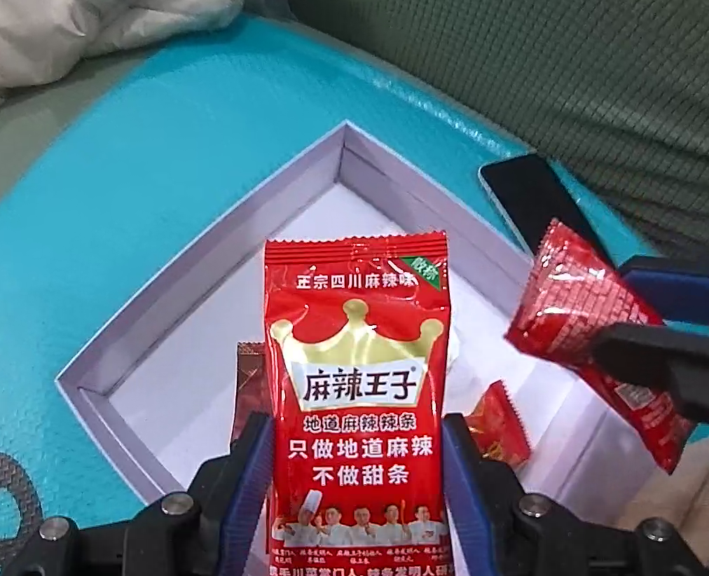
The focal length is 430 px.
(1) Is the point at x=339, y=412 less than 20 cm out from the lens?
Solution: yes
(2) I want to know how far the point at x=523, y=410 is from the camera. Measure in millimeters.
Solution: 246 mm
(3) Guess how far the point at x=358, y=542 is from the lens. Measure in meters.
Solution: 0.099 m
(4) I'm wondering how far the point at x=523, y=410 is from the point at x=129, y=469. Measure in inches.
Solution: 8.8 in
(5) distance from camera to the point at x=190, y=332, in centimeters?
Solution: 24.6 cm
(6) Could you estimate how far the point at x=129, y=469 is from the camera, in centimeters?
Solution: 17.4 cm
